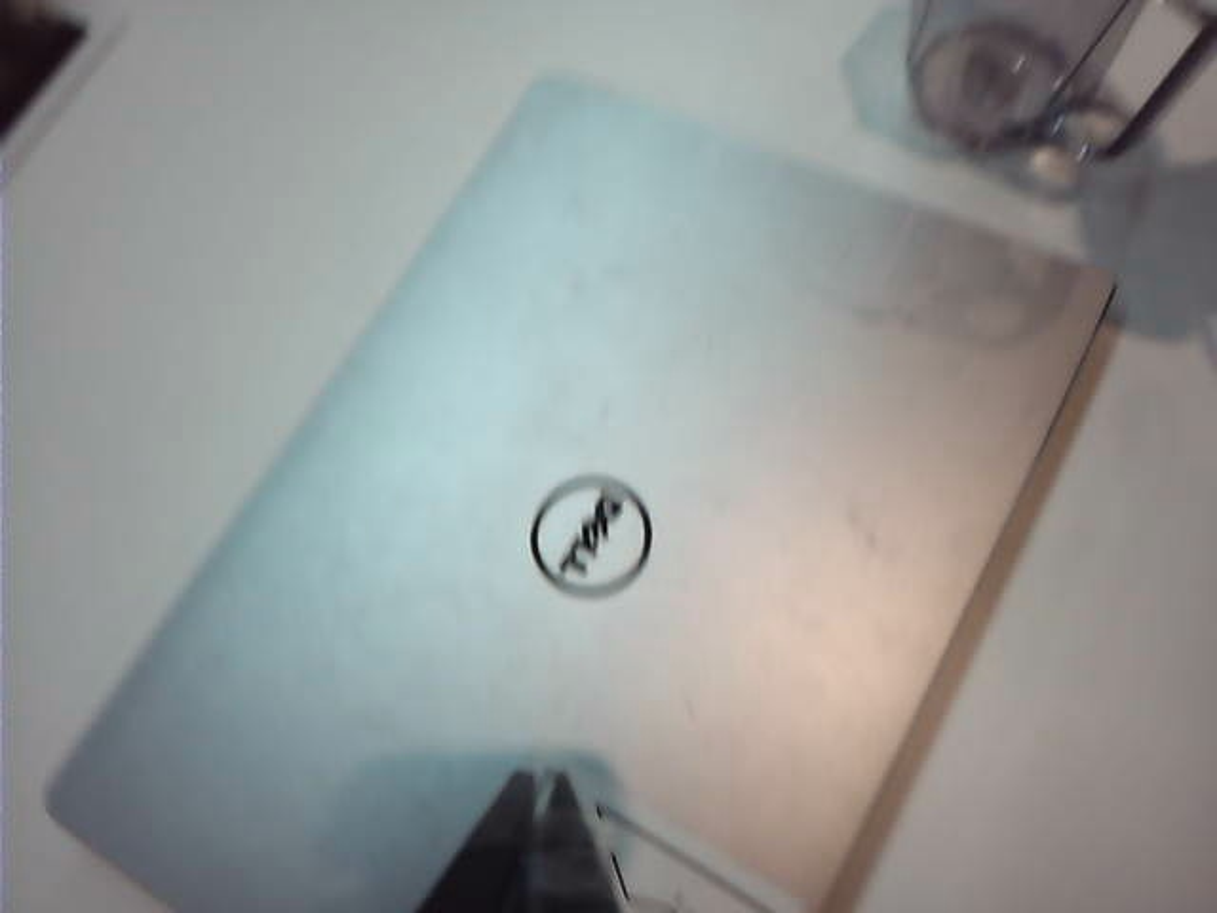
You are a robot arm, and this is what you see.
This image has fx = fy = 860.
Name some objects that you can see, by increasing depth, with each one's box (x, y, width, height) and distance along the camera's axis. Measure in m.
1. silver laptop: [49, 80, 1062, 833], 0.286 m
2. clear glass mug: [907, 0, 310, 160], 0.342 m

